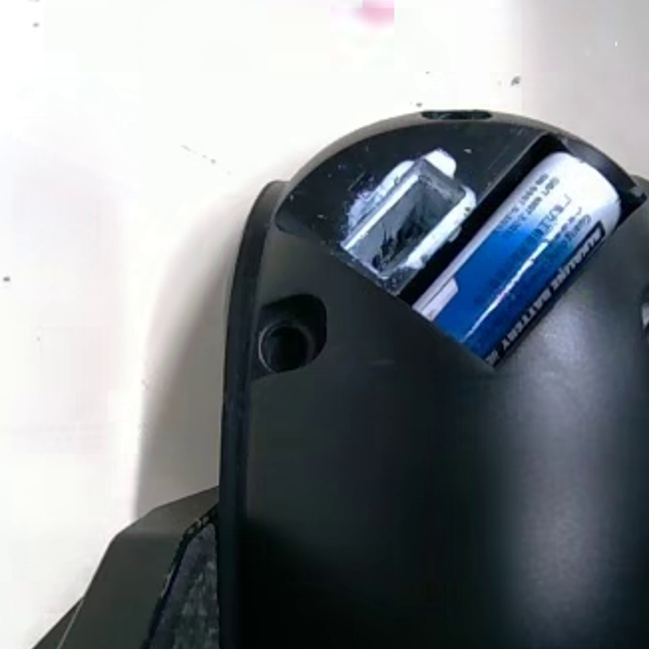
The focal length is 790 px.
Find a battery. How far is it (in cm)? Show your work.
Location: (520, 261)
Opposite edges: (486, 222), (562, 289)
Size in pixels = √((562 - 486)² + (289 - 222)²) = 101 px
Real size ≈ 1.2 cm
Distance from the camera = focal length × real size / size in pixels = 790 × 1.2 / 101 = 9.4 cm
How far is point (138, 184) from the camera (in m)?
0.115
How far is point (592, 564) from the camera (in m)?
0.079
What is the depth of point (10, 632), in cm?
10.3
